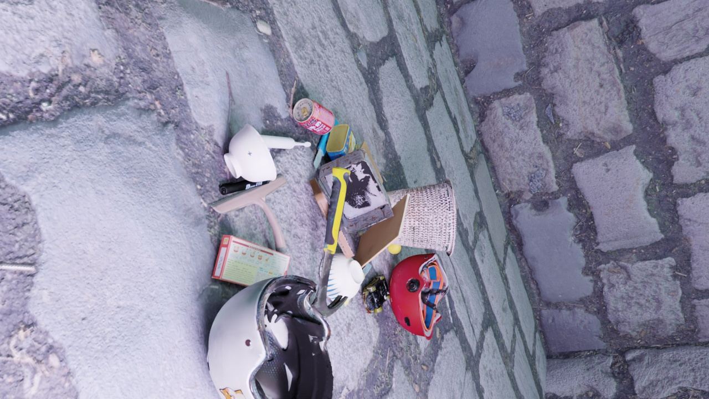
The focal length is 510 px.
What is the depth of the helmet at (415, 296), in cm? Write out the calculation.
Edge pixels: (427, 253), (427, 339)
Physical size across the line of sight ≈ 24.5 cm
Size in the image = 339 - 253 = 86 px
Distance from the camera = focal length * physical size / size in the image = 510 * 24.5 / 86 = 145.3 cm
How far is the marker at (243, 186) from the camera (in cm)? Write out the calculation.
Edge pixels: (220, 193), (268, 180)
Physical size across the line of sight ≈ 9.7 cm
Size in the image = sqrt((268 - 220)^2 + (193 - 180)^2) = 50 px
Distance from the camera = focal length * physical size / size in the image = 510 * 9.7 / 50 = 98.9 cm
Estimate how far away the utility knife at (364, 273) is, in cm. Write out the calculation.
Edge pixels: (370, 263), (343, 305)
Physical size across the line of sight ≈ 12.7 cm
Size in the image = sqrt((370 - 343)^2 + (305 - 263)^2) = 50 px
Distance from the camera = focal length * physical size / size in the image = 510 * 12.7 / 50 = 129.5 cm
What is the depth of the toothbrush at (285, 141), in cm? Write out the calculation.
Edge pixels: (262, 139), (311, 144)
Physical size across the line of sight ≈ 10.8 cm
Size in the image = sqrt((311 - 262)^2 + (144 - 139)^2) = 49 px
Distance from the camera = focal length * physical size / size in the image = 510 * 10.8 / 49 = 112.4 cm
